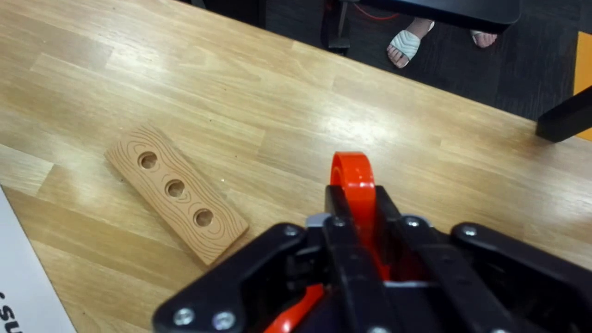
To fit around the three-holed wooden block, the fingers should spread 4 cm.
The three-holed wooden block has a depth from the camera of 23 cm.
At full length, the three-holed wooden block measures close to 11 cm.
